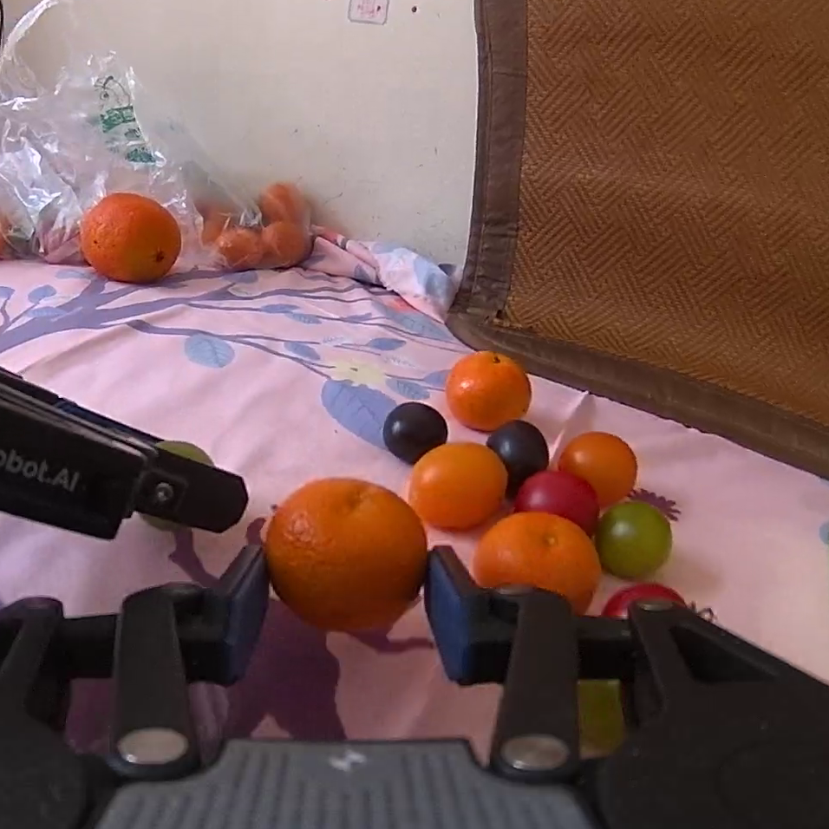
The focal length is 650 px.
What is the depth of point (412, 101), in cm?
44.9
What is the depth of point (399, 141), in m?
0.468
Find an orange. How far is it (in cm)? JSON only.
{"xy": [346, 546], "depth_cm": 12.3}
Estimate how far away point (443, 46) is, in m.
0.419
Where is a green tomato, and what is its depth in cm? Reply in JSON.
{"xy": [635, 534], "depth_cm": 19.7}
